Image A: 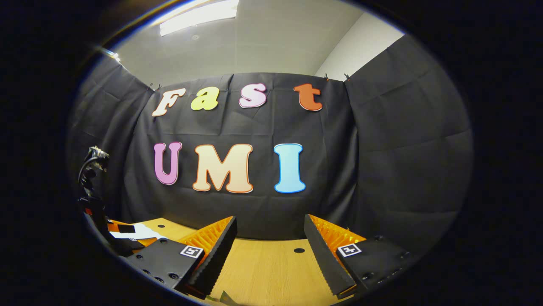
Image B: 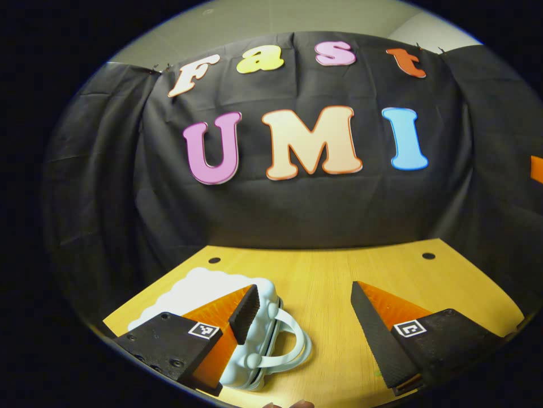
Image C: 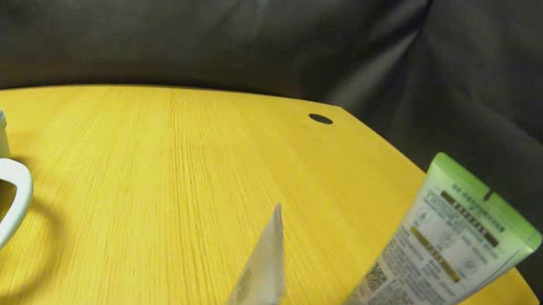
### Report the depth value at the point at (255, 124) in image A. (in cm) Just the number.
82.2

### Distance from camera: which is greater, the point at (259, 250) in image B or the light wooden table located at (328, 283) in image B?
point at (259, 250) in image B

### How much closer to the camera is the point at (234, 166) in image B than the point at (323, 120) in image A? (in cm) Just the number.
19.3

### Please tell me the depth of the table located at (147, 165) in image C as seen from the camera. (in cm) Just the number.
28.7

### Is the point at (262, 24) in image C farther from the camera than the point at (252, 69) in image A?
No.

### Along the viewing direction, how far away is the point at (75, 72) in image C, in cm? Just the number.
48.0

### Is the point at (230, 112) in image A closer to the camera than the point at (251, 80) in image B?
No.

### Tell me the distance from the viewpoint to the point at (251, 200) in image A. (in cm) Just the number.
71.6

